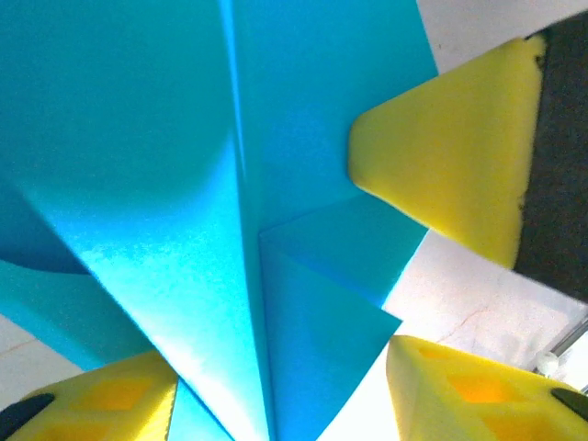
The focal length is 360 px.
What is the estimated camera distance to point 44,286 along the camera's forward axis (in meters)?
0.077

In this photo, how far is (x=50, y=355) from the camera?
86 millimetres

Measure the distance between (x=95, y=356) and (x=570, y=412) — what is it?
96 mm

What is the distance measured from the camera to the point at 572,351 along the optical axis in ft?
0.893

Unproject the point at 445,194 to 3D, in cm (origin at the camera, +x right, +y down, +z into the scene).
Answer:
(2.5, -0.4, 6.1)

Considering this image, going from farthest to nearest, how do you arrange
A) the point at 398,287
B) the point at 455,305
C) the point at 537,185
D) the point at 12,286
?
the point at 455,305 → the point at 398,287 → the point at 12,286 → the point at 537,185

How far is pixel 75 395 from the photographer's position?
0.063m

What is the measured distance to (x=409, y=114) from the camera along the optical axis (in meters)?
0.070

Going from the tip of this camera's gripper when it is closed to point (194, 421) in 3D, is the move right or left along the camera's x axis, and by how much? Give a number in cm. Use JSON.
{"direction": "left", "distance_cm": 2.3}

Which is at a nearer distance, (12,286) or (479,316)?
(12,286)

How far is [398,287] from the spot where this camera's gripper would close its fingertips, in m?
0.071

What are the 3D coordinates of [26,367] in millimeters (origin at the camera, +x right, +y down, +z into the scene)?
(-63, 35, 84)

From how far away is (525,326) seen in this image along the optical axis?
0.735 ft

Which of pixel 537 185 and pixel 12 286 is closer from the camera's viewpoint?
pixel 537 185

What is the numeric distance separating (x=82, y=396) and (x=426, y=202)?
7.0cm

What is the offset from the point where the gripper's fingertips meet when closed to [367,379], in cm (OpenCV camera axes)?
(2.9, 3.3, 5.8)

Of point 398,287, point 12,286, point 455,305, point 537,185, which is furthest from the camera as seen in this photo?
point 455,305

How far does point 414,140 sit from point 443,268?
0.113m

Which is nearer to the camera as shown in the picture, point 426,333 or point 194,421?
point 194,421

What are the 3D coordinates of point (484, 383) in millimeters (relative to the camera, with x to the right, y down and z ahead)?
(37, 32, 70)

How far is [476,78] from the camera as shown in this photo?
2.15 inches

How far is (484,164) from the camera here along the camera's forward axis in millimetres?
55

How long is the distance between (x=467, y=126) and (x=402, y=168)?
0.055ft

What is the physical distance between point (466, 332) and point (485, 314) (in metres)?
0.017

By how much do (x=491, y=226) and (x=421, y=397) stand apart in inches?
1.45

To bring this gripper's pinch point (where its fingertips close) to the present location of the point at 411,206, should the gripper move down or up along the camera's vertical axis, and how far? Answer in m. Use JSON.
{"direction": "up", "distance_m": 0.037}

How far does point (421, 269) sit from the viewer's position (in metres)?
0.156
